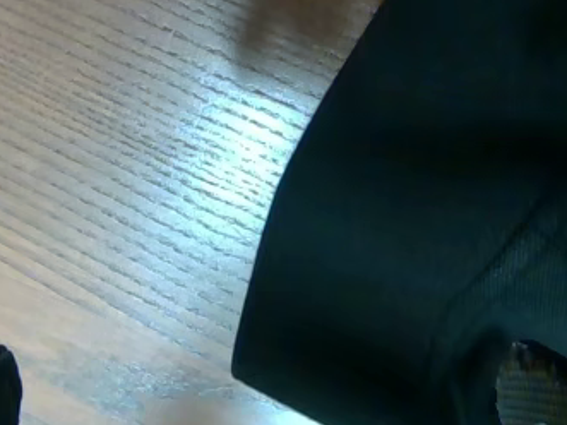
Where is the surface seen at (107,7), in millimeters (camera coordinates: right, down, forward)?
(-48, -56, 146)

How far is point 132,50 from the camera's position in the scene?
0.495 feet

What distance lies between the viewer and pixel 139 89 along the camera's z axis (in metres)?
0.156

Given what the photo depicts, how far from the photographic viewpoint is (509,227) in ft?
0.515

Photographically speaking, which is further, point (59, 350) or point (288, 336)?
point (59, 350)

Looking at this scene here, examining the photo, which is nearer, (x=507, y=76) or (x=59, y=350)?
(x=507, y=76)

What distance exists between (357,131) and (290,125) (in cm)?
1.8

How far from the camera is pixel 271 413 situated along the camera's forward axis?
207 millimetres

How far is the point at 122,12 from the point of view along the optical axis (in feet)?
0.480

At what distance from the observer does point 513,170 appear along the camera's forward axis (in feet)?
0.491

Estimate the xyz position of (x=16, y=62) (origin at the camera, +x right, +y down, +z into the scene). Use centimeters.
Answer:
(-7.9, -4.4, 15.9)

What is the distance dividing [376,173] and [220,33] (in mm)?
57

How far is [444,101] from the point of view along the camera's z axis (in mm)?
144

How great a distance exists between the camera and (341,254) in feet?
0.559

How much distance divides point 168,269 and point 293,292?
0.042 m

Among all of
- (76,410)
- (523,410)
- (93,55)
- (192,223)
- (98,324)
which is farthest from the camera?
(76,410)

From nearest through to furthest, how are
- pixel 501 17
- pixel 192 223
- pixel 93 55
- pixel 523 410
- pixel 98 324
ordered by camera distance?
pixel 523 410, pixel 501 17, pixel 93 55, pixel 192 223, pixel 98 324

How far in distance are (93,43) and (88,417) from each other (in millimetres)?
152

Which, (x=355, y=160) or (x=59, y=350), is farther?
(x=59, y=350)

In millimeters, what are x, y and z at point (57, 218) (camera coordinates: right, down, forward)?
(-76, 2, 183)

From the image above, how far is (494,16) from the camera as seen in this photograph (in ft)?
0.435

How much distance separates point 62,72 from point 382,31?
0.301 feet

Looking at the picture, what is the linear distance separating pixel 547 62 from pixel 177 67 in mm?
95
